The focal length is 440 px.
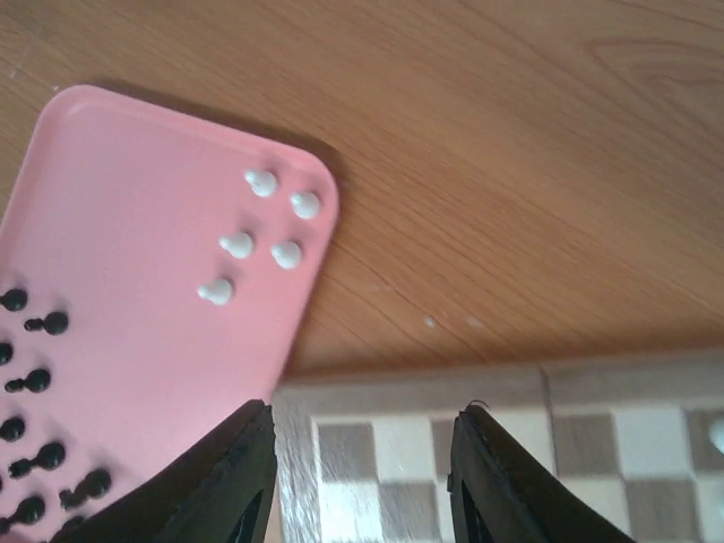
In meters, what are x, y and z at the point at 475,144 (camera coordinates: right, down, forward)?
(0.064, -0.072, 0.252)

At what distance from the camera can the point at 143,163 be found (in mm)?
291

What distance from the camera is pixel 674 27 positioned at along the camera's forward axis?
234 millimetres

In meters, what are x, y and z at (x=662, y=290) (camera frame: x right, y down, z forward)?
(0.156, 0.010, 0.229)

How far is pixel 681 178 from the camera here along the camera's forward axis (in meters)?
0.230

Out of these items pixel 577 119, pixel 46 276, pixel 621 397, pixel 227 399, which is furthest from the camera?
pixel 46 276

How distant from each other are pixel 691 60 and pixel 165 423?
36.6cm

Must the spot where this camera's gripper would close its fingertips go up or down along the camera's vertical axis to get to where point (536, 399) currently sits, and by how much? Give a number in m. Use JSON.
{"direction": "down", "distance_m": 0.029}

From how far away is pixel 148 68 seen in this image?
0.297 m

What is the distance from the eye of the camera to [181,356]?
278 millimetres

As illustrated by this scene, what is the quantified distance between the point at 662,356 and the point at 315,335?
0.592 feet

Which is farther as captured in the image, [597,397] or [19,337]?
[19,337]

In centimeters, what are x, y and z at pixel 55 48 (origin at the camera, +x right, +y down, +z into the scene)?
(-21.9, -15.9, 31.3)

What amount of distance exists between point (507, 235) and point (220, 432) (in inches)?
8.14

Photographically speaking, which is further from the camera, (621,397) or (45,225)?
(45,225)

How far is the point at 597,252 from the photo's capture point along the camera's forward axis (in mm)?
236

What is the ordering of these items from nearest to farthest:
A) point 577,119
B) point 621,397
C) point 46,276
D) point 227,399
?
point 621,397, point 577,119, point 227,399, point 46,276

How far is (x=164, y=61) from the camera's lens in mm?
295

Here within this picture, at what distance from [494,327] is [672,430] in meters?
0.092

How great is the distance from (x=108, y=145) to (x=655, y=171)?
13.22 inches

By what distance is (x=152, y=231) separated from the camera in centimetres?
28.7

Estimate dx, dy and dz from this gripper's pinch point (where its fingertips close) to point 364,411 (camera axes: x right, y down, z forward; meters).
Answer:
(0.000, 0.039, 0.136)

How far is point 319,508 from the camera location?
23.3 cm

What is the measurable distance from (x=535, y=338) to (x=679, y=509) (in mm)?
96

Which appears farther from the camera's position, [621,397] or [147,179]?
[147,179]

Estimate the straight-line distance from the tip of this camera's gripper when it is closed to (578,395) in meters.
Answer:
0.156

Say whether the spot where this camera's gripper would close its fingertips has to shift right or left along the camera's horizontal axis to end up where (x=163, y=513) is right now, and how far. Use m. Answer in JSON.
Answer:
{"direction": "left", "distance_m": 0.024}
